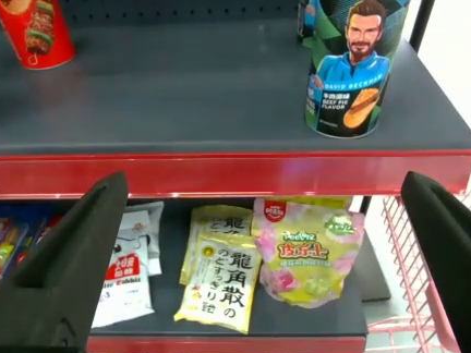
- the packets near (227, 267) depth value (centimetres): 71.1
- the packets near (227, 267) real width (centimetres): 12.2
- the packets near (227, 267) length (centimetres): 18.0
